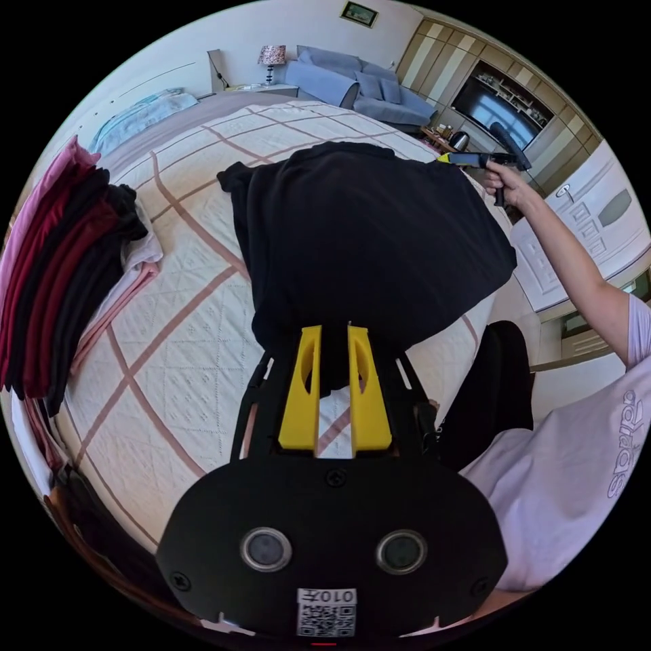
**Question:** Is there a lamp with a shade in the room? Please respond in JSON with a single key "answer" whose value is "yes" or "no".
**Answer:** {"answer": "yes"}

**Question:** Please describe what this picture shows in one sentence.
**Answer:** A gripper with yellow jaws is positioned at a dark garment spread on a bed, beside a stack of folded clothes, while a person in a pale shirt holds a similar yellow-tipped tool on the right.

**Question:** Distance of the bed at (183,298) from the lens?
**Answer:** 17.7 centimeters.

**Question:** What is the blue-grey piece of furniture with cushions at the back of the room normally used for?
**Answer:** Sitting and relaxing.

**Question:** camera to pixel (245,346) distance pls
**Answer:** 17.7 centimeters.

